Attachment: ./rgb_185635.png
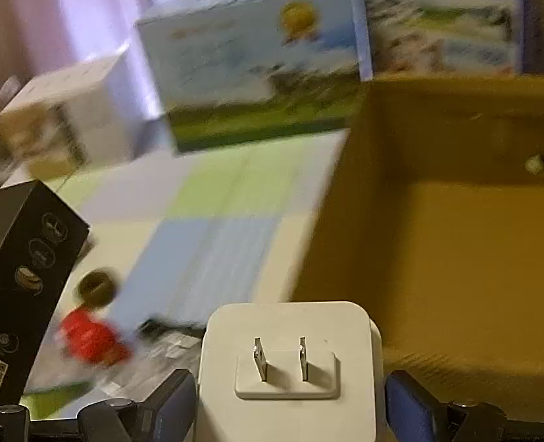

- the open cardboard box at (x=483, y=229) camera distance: 0.451 metres
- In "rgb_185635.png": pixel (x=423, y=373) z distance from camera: 0.213 metres
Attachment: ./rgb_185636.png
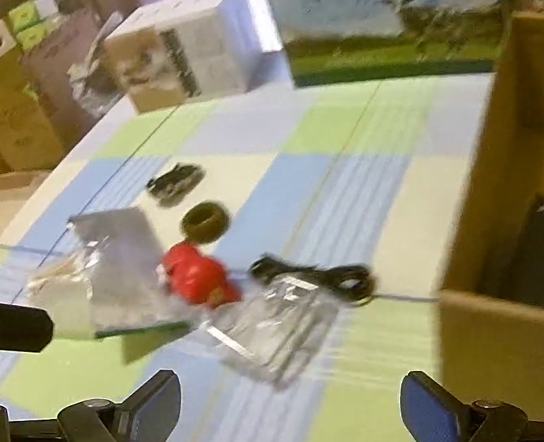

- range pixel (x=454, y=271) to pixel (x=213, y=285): 0.209 metres
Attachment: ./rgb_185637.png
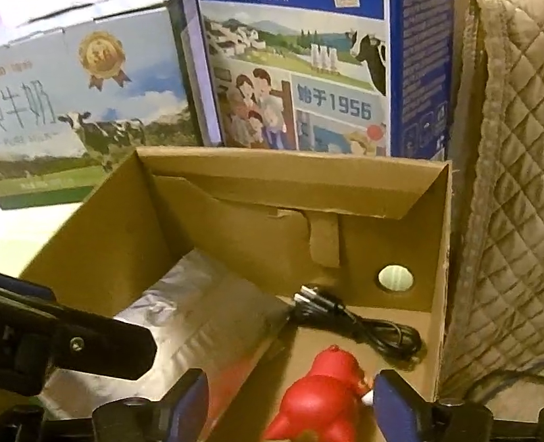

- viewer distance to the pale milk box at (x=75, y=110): 0.454 metres
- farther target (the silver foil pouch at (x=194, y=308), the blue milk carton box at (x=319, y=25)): The blue milk carton box
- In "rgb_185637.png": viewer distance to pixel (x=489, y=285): 0.518 metres
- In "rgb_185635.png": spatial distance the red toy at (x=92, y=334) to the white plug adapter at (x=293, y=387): 0.314 metres
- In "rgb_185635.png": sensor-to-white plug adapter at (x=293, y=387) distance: 0.127 metres
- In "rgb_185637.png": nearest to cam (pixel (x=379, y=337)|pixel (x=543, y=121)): Pixel (x=379, y=337)
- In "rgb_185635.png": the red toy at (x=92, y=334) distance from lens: 0.393 metres
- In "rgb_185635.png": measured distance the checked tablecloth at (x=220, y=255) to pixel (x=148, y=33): 0.299 metres
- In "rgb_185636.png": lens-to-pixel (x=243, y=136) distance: 0.583 metres
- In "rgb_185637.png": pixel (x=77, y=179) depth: 0.508 metres
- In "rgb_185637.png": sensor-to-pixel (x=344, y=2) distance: 0.330 metres
